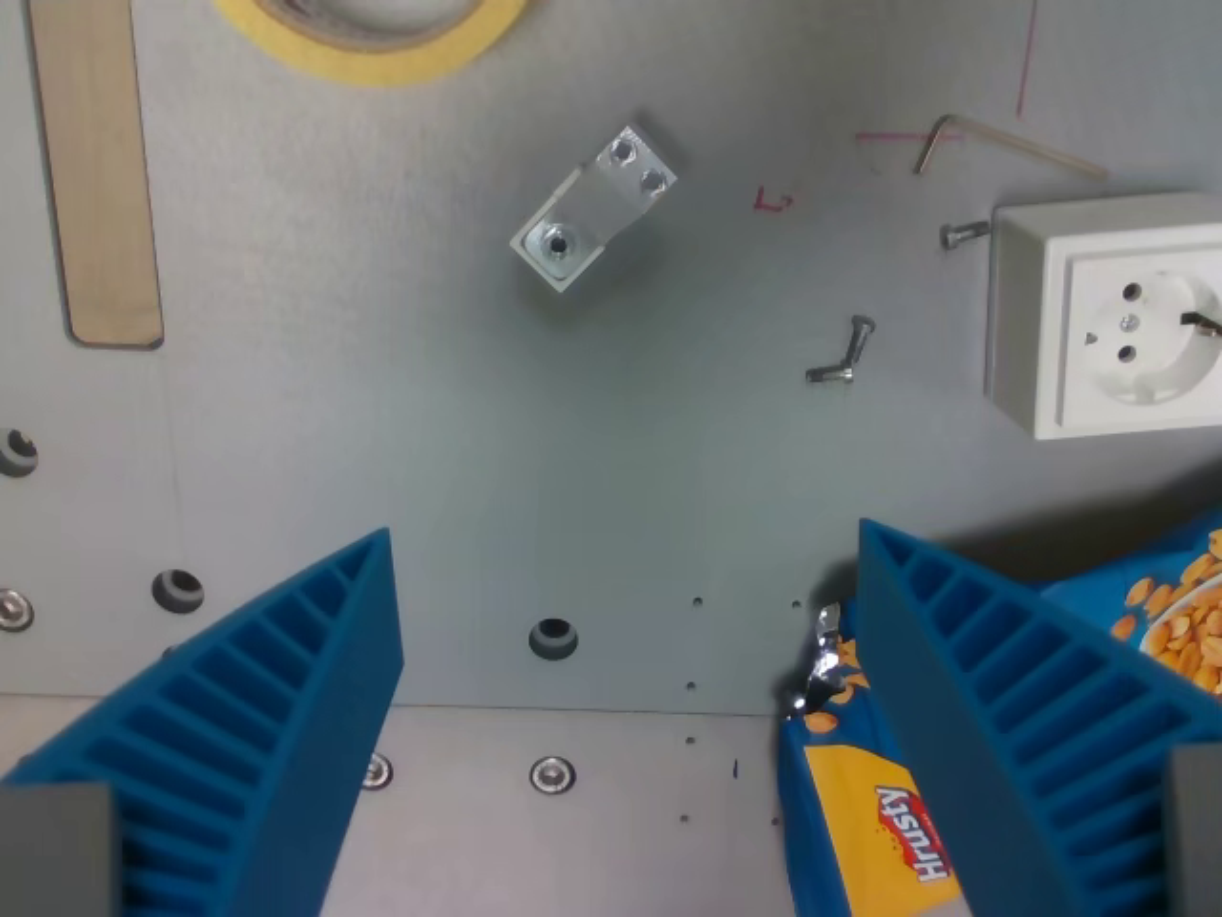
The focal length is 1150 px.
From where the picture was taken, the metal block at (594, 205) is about 34.6 cm away.
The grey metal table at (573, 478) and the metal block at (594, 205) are 10.3 cm apart.
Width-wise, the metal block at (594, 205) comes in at 2.1 cm.
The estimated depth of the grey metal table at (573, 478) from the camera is 40.7 cm.
